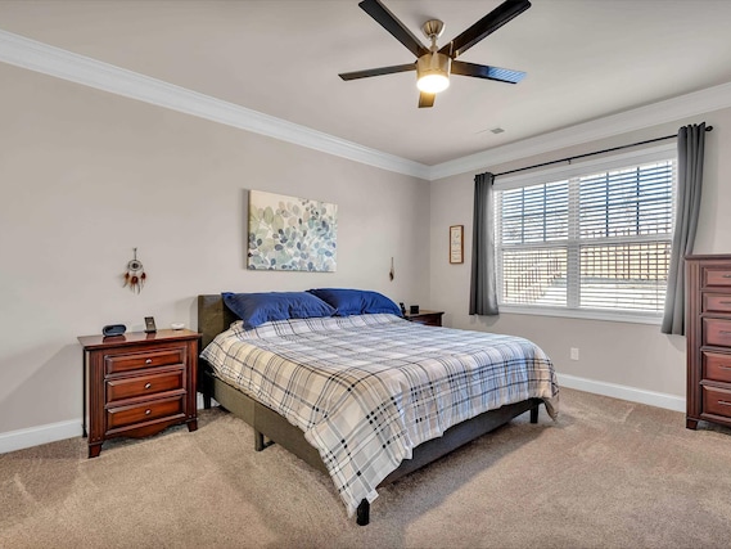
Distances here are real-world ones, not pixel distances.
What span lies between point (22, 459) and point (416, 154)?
14.8ft

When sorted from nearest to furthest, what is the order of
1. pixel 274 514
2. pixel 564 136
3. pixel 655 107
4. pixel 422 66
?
pixel 274 514
pixel 422 66
pixel 655 107
pixel 564 136

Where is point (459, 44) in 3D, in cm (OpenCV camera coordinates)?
(52, -128, 211)

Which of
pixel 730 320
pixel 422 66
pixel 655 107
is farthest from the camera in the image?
pixel 655 107

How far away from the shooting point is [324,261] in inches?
165

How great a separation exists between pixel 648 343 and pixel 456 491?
2.55 m

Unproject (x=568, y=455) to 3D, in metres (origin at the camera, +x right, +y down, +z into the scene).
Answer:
(1.32, 1.18, 2.44)

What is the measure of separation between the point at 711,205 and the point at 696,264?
700 mm

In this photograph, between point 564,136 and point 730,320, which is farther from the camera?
point 564,136

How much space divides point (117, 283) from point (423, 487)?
8.71 ft

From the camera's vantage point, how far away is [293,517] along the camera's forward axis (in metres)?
1.87

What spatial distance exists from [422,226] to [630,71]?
2.92 metres

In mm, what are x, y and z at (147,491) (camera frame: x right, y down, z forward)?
(-1171, 1168, 2101)

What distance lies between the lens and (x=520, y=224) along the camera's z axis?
174 inches

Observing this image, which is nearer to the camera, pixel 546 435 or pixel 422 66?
pixel 422 66

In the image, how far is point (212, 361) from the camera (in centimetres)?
314

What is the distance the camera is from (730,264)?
8.56ft

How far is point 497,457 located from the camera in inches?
96.3

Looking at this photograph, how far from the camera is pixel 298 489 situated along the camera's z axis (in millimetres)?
2102

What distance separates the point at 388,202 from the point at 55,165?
3267 millimetres

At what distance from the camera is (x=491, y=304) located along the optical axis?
14.7 ft

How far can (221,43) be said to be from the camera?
254 centimetres

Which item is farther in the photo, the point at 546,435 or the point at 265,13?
the point at 546,435
